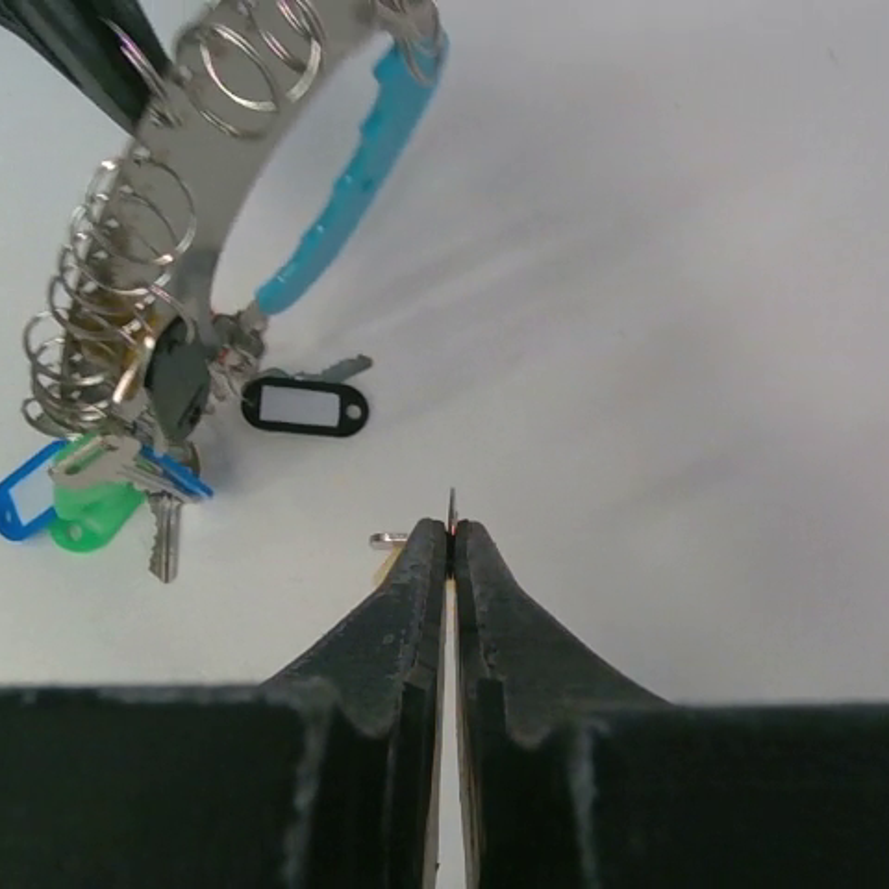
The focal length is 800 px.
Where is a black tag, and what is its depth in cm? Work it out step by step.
Pixel: (291, 406)
Endpoints: (243, 401), (367, 414)
Span in pixels = sqrt((367 - 243)^2 + (414 - 401)^2) = 125 px
Real span ≈ 4.8 cm
Distance = focal length * real span / span in pixels = 800 * 4.8 / 125 = 30.7 cm
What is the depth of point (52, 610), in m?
0.271
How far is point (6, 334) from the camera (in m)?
0.301
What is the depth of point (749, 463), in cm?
34.2
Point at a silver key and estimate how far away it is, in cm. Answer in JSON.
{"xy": [165, 504], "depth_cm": 28.6}
